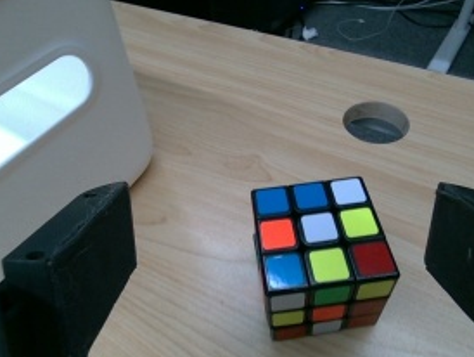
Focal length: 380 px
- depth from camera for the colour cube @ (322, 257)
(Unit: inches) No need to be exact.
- 6 inches
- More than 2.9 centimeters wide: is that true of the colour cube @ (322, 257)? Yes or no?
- Yes
